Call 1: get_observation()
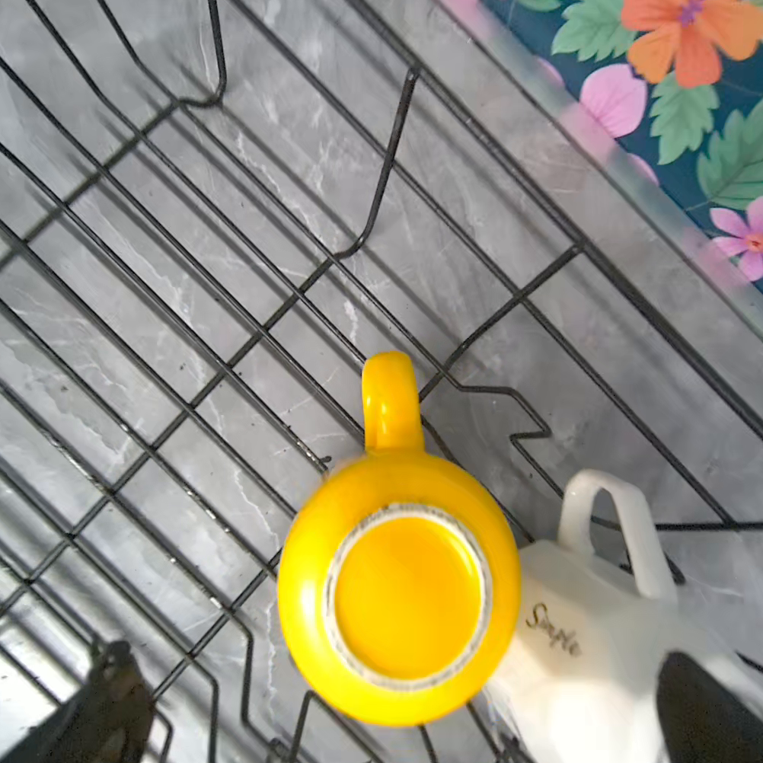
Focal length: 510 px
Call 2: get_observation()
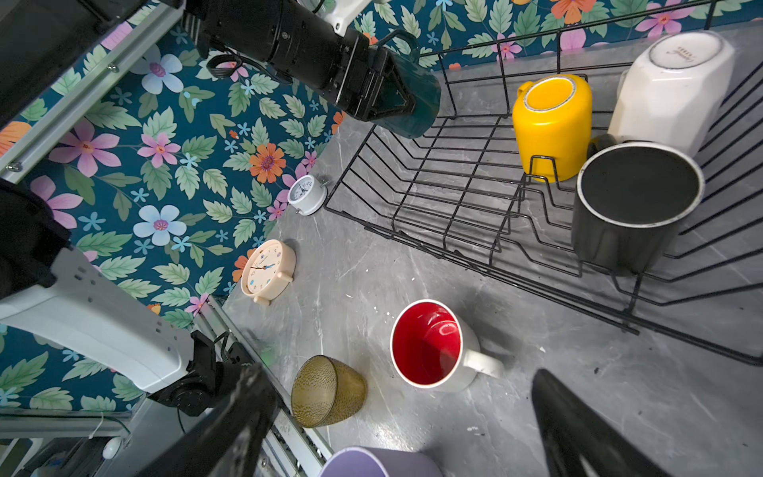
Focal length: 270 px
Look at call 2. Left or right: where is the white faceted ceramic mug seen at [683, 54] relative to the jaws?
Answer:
For the white faceted ceramic mug seen at [683, 54], it's right.
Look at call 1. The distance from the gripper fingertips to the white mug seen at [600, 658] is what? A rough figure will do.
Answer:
Looks like 4 in.
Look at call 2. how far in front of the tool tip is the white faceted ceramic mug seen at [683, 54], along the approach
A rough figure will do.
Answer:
I'd say 8 in.
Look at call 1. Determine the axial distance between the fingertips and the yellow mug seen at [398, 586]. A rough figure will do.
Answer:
It's 2 in.
